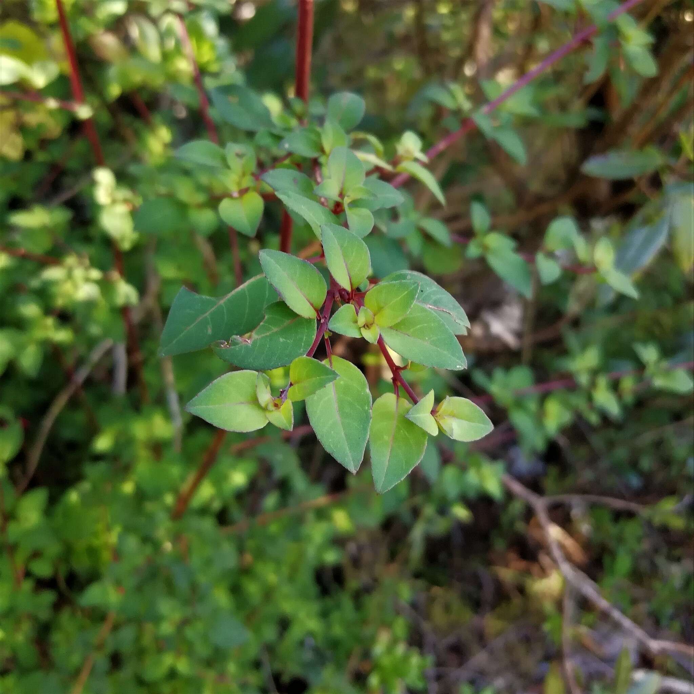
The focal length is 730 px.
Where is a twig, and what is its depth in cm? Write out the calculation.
Pixel: (58, 409)
Edge pixels: (17, 492), (105, 339)
Apparent size = √((105 − 17)² + (492 − 339)²) = 177 px
Physical size ≈ 9.8 cm
Depth = focal length × physical size / apparent size = 730 × 9.8 / 177 = 40.4 cm
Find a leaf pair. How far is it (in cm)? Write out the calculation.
Pixel: (258, 397)
Edge pixels: (191, 413), (337, 376)
Apparent size = √((337 − 191)² + (413 − 376)²) = 151 px
Physical size ≈ 3.9 cm
Depth = focal length × physical size / apparent size = 730 × 3.9 / 151 = 18.9 cm
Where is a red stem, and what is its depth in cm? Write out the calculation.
Pixel: (209, 131)
Edge pixels: (180, 15), (241, 281)
Apparent size = √((241 − 180)² + (281 − 15)²) = 273 px
Physical size ≈ 11.2 cm
Depth = focal length × physical size / apparent size = 730 × 11.2 / 273 = 29.9 cm
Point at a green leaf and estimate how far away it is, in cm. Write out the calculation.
Pixel: (342, 415)
Edge pixels: (341, 358), (350, 472)
Apparent size = √((350 − 341)² + (472 − 358)²) = 114 px
Physical size ≈ 2.9 cm
Depth = focal length × physical size / apparent size = 730 × 2.9 / 114 = 18.6 cm
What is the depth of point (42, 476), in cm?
43.1
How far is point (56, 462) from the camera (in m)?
0.436
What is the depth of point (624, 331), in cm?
52.5
